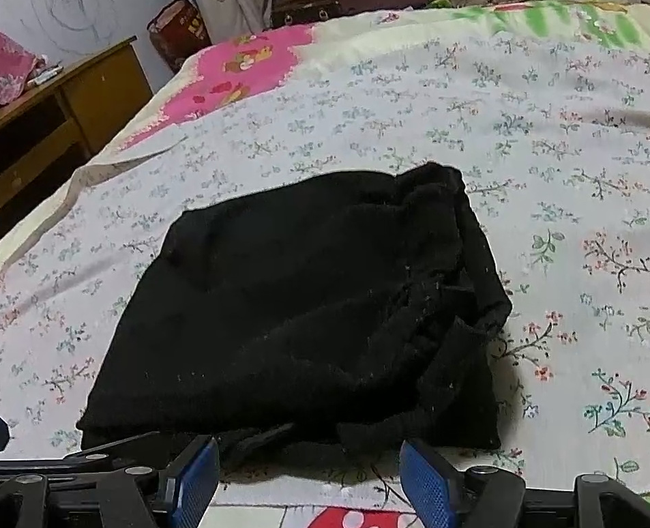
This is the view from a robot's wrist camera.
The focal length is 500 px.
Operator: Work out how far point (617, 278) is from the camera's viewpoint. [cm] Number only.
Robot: 30.4
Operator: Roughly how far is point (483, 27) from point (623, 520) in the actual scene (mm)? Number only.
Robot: 817
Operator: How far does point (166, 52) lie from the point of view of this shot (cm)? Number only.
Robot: 214.7
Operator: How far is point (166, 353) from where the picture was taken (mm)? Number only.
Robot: 307
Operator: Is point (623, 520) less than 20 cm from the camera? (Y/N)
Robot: Y
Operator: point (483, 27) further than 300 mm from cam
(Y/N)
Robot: Y
